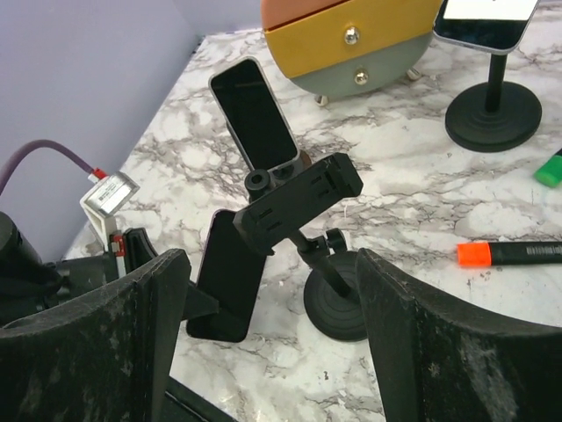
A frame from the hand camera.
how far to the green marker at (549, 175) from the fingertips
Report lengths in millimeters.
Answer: 399 millimeters
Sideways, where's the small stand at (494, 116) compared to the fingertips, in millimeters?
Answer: Right by 282 millimeters
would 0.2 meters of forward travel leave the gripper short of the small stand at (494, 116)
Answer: Yes
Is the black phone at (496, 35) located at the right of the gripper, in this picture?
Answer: Yes
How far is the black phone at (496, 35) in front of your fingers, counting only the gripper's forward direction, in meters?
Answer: 0.21 meters
